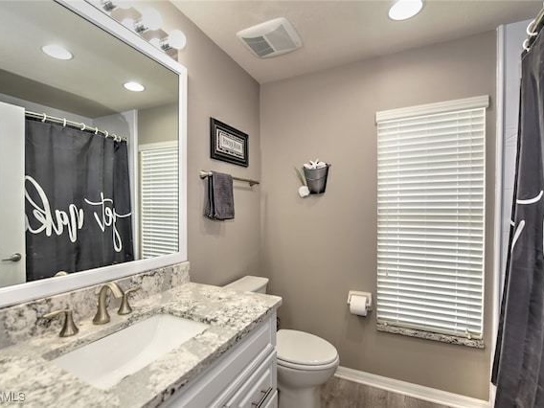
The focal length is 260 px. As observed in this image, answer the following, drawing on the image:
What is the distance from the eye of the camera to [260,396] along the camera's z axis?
1.04 m

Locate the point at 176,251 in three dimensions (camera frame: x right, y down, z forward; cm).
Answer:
(-53, 26, 139)

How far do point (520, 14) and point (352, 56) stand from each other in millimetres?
926

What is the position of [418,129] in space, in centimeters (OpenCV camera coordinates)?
(102, -52, 182)

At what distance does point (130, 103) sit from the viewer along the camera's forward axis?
3.83 ft

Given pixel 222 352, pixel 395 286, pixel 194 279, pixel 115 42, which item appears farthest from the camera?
pixel 395 286

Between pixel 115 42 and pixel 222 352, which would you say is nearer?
pixel 222 352

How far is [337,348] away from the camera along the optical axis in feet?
6.67

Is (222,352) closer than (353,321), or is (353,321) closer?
(222,352)

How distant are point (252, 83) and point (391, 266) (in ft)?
6.05

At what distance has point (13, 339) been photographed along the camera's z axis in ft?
2.48

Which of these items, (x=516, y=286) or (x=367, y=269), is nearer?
(x=516, y=286)

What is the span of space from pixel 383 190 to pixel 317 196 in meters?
0.49

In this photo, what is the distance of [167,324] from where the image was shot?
3.43 ft

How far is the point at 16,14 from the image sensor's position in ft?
2.66

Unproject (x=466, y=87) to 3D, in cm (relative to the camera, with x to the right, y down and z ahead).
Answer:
(128, -76, 171)

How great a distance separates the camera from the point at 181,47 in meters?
1.36

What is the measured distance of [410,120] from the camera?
6.03 ft

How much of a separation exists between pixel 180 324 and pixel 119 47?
1.23 metres

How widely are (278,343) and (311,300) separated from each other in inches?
21.3

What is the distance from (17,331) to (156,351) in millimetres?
434

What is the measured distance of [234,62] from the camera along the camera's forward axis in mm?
1929

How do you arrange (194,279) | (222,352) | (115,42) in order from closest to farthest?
(222,352), (115,42), (194,279)
